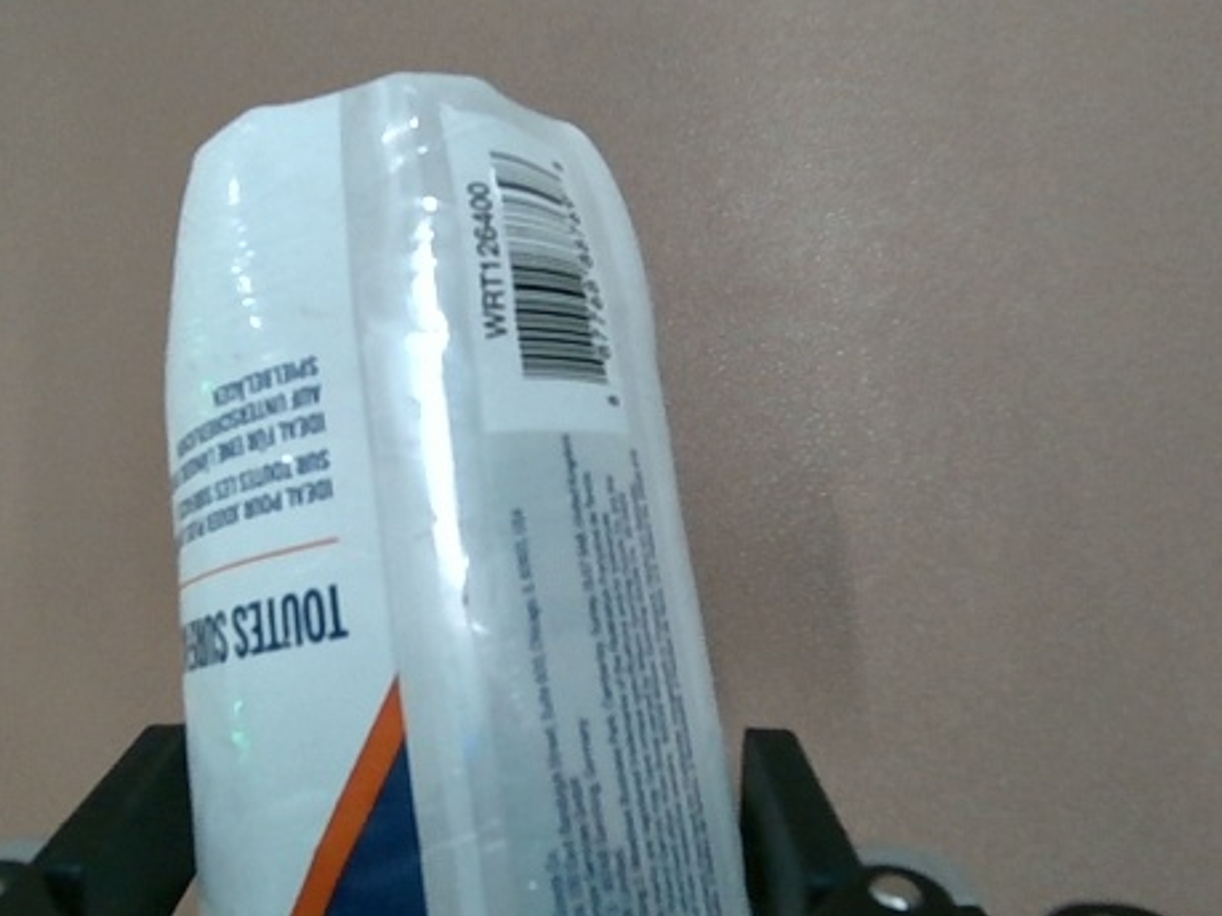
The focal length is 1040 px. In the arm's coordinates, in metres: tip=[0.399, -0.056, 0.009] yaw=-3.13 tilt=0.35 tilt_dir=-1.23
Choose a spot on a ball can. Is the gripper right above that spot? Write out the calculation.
Ball can: at (435, 611)
Going straight down, the gripper lands at: (470, 798)
Error right in the picture ≈ 0.008 m (measured parallel to the ground, though from here the point appears left of the landing spot)
Error up in the picture ≈ 0.026 m
Picture right, in the arm's axes = (cos(yaw), sin(yaw)) = (cos(-3.13), sin(-3.13)) = (-1.000, -0.012)
Picture up, in the arm's axes = (-sin(yaw), cos(yaw)) = (0.012, -1.000)
Move = error right × picture right + error up × picture up = 0.008 × (-1.000, -0.012) + 0.026 × (0.012, -1.000) = (-0.008, -0.026) m
Target = tip + move = (0.399, -0.056) + (-0.008, -0.026) = (0.391, -0.082) m
Distance to move = √((-0.008)² + (-0.026)²) = 0.027 m
Lined up (within 0.02 m)? 0.027 ≥ 0.02, so no
